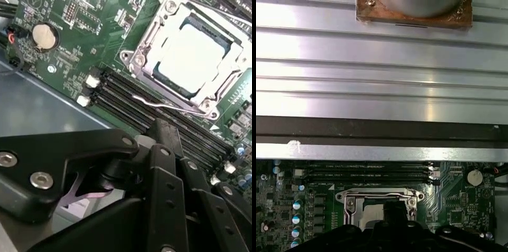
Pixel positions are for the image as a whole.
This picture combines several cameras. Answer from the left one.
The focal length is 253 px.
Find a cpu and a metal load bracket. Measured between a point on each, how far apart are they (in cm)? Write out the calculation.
Cpu: pixel (195, 55), depth ~ 20.0 cm
Metal load bracket: pixel (135, 60), depth ~ 21.1 cm
Difference in the image plane ~ 4.8 cm
Depth difference = 21.1 - 20.0 = 1.1 cm
Straight-line distance = sqrt(difference in the image plane**2 + depth difference**2) = sqrt(4.8**2 + 1.1**2) = 4.9 cm
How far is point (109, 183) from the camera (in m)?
0.112
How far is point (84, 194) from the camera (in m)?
0.106
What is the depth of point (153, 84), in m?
0.221
